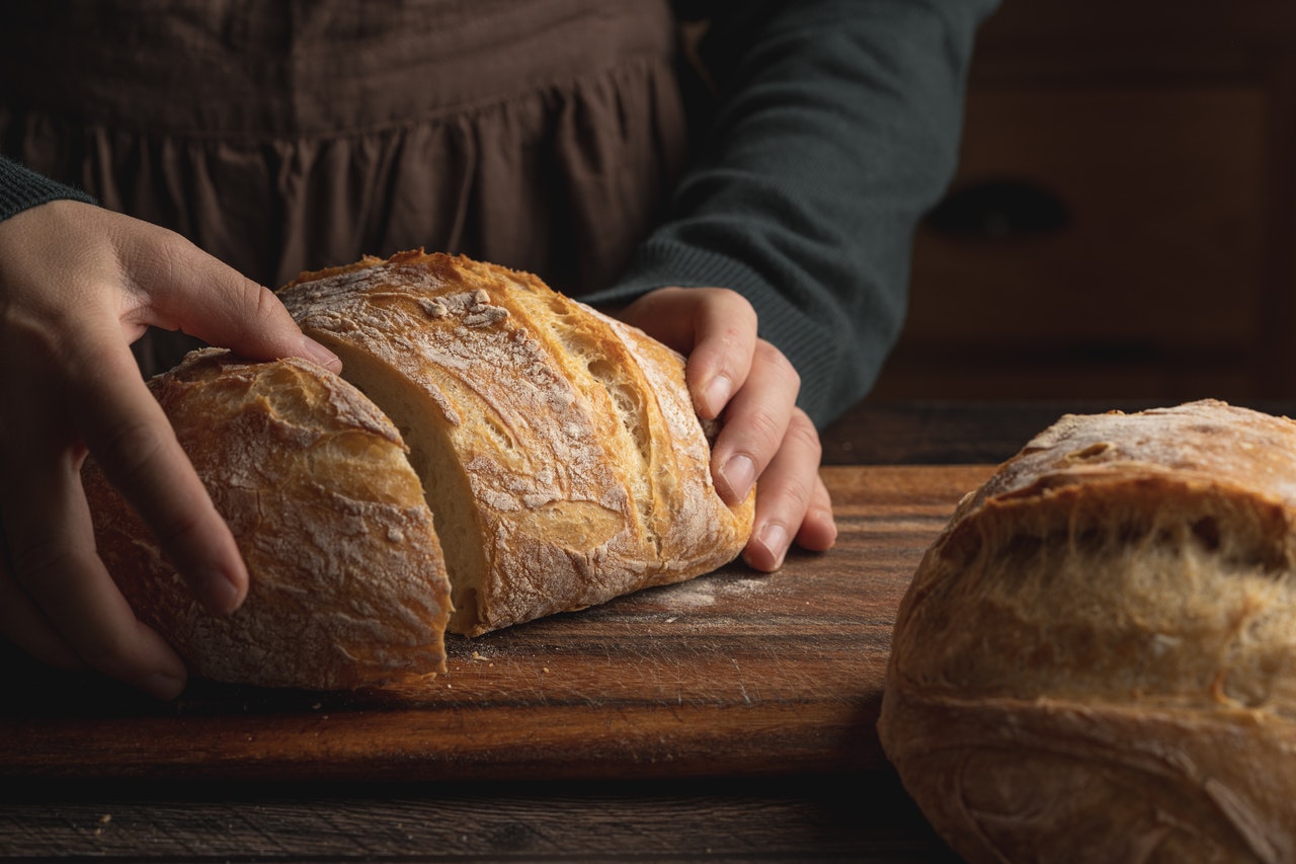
The loaf of bread seen at [429, 474] is roughly 133 millimeters across.
From where the picture was taken, the loaf of bread seen at [429, 474] is about 669 millimeters away.
